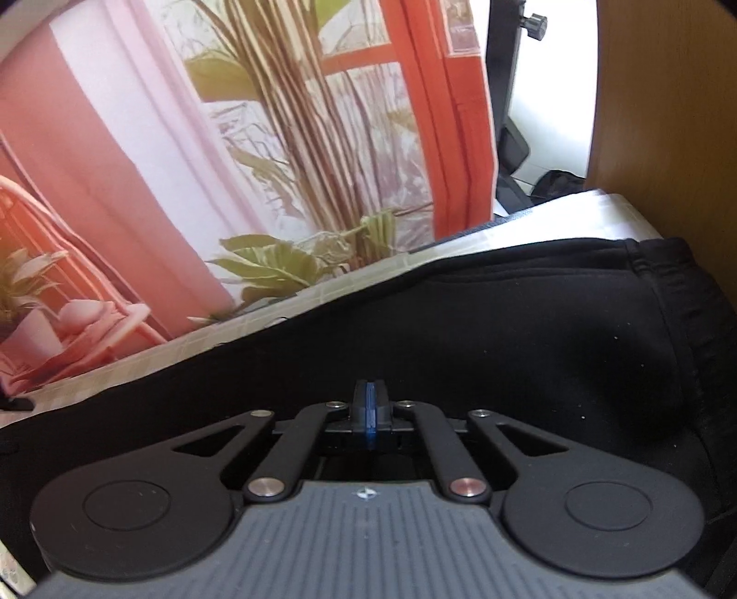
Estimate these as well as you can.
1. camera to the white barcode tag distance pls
not in the image
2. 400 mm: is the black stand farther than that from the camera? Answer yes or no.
yes
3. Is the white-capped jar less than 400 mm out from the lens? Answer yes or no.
not visible
